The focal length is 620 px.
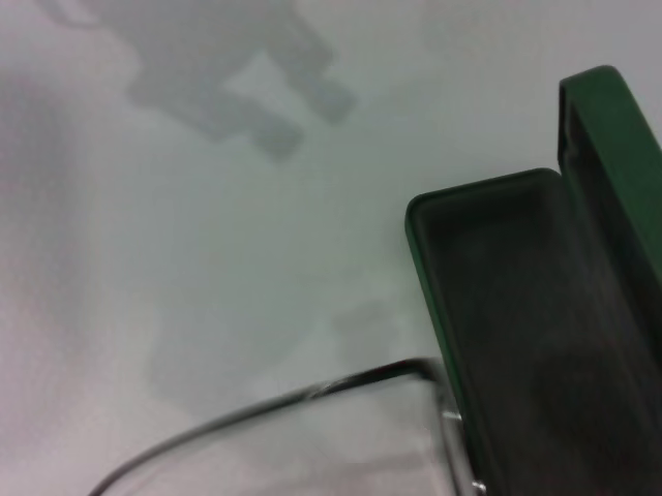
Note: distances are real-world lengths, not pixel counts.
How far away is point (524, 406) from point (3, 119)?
24.6 centimetres

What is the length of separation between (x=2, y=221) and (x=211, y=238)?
86 millimetres

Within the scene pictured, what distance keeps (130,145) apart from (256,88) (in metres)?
0.059

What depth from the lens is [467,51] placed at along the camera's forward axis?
0.286m

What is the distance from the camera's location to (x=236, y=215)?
0.256 metres

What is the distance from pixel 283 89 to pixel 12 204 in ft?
0.404

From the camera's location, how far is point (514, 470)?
0.220 meters

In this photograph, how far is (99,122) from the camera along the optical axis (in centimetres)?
27.2

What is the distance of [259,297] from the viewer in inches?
9.57

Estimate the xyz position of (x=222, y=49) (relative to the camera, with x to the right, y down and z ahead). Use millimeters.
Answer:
(-52, -91, 287)

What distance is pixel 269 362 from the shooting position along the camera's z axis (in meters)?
0.235

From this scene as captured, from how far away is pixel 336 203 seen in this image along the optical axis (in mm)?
258

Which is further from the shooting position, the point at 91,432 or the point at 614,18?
the point at 614,18

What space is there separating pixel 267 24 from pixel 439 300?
15.2 centimetres

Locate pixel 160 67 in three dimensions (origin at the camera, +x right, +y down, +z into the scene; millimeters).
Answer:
(-79, -82, 283)

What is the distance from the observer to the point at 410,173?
10.36 inches

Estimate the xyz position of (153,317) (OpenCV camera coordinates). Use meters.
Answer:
(-0.070, 0.026, 0.240)

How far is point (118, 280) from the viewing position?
24.7cm

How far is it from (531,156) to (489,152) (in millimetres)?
17
